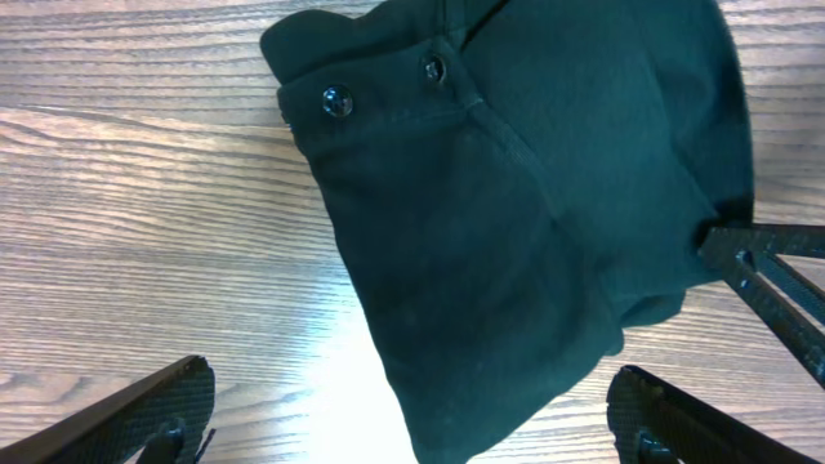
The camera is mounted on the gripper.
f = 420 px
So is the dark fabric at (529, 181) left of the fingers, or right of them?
right

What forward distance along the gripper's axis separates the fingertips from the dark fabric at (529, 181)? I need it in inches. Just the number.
5.4

